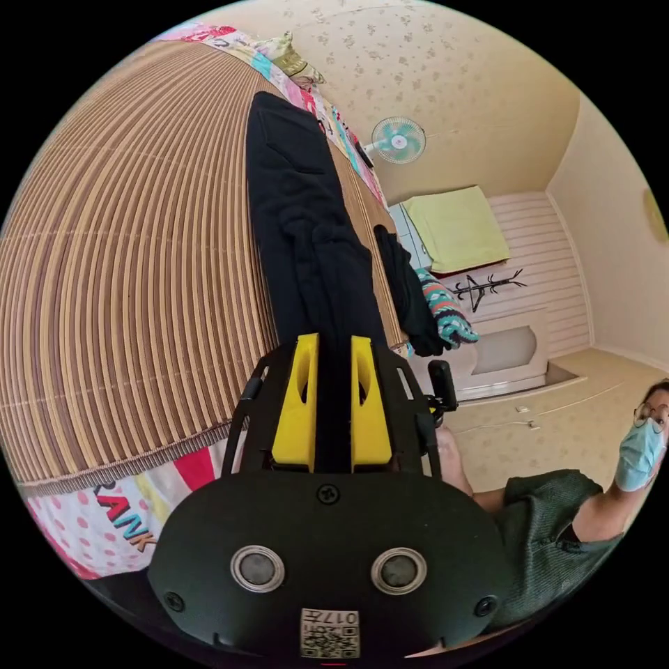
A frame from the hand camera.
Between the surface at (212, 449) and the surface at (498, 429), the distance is 1.59 m.
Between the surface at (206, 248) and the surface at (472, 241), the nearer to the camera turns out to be the surface at (206, 248).
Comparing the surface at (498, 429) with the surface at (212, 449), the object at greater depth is the surface at (498, 429).
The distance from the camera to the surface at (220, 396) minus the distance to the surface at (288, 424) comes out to 0.06 m.
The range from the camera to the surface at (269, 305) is 0.19 m.
